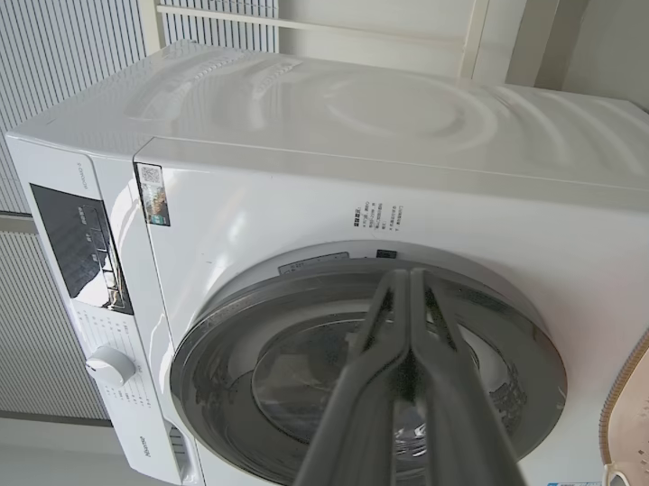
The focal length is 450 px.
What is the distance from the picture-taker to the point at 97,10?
1.45m

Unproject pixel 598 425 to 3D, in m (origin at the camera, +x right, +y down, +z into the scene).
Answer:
(0.405, 0.274, 0.600)

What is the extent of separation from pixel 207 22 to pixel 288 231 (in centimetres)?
117.1

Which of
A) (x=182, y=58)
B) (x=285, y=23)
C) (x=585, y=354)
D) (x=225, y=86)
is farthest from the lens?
(x=285, y=23)

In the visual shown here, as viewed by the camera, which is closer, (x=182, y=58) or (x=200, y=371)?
(x=200, y=371)

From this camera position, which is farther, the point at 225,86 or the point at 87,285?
the point at 225,86

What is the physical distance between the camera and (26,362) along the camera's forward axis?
7.586 feet

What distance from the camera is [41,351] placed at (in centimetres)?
226.4

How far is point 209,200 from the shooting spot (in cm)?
47.2

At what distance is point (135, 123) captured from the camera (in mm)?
517

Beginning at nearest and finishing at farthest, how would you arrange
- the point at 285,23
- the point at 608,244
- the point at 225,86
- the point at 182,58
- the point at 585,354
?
the point at 608,244 → the point at 585,354 → the point at 225,86 → the point at 182,58 → the point at 285,23

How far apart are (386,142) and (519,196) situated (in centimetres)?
17.4

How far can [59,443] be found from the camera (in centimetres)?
234.4

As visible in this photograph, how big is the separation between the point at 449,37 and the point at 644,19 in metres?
0.64

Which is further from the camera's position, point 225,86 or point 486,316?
point 225,86

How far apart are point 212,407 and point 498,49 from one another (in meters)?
1.29

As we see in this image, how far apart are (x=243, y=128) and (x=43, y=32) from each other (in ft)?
4.41

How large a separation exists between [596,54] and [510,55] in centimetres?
40.8

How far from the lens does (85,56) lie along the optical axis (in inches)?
59.96

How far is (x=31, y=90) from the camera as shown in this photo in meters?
1.60

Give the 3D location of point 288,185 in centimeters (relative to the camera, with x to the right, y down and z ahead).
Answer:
(-3.6, -5.7, 45.2)

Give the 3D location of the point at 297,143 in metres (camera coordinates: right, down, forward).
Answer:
(-0.030, -0.110, 0.505)

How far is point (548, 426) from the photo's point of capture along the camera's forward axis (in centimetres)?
54.4
